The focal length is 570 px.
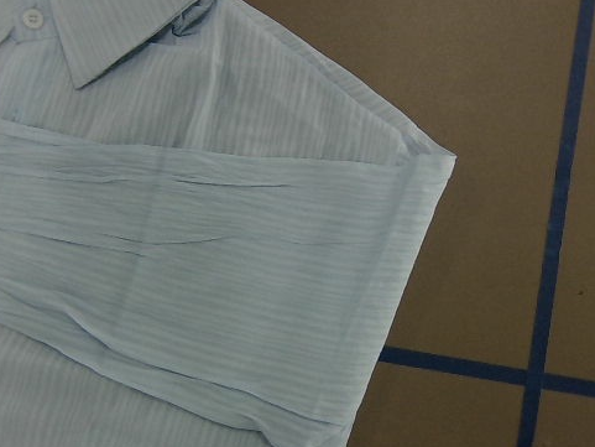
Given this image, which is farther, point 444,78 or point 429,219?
point 444,78

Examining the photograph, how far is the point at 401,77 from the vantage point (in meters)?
0.372

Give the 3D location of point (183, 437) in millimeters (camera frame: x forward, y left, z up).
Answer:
(334, 68, -127)

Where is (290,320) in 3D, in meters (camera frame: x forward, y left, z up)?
(0.345, 0.005, -0.059)

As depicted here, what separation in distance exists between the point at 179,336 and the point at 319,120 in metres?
0.159

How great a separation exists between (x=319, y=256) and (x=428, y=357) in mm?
91

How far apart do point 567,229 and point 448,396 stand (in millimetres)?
128

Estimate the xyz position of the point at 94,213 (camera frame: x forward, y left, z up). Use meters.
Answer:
(0.351, 0.125, 0.006)

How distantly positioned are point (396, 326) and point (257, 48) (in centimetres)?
19.5

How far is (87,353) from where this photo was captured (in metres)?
0.338

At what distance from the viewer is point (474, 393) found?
349 mm

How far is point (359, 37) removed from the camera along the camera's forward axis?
0.375 meters

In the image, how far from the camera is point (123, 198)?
352 mm

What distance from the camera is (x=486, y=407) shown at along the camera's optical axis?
1.143ft

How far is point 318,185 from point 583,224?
16.8 cm

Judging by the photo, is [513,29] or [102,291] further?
[513,29]

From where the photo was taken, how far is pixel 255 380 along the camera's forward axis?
1.110 ft

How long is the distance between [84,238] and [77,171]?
4.2cm

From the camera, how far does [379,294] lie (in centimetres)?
33.4

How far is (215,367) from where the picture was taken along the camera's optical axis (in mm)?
340

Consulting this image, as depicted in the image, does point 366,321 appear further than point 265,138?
No
